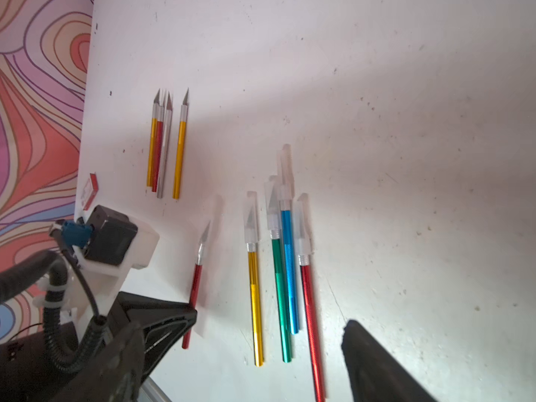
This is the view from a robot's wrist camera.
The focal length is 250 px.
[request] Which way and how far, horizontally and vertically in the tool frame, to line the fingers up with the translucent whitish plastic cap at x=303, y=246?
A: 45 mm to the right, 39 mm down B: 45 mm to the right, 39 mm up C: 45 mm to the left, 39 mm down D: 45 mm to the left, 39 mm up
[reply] A
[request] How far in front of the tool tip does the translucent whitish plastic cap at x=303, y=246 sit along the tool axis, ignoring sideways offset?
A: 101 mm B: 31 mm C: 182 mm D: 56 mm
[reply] A
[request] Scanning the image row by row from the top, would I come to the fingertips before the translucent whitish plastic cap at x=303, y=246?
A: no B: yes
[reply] A
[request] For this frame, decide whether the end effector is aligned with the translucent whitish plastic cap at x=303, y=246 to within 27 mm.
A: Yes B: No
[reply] B
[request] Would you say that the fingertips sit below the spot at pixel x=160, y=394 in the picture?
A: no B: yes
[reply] A
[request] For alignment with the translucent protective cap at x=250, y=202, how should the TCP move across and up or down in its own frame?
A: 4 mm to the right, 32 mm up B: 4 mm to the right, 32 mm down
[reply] B
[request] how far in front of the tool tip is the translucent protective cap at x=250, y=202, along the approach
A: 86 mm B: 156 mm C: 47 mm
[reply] B
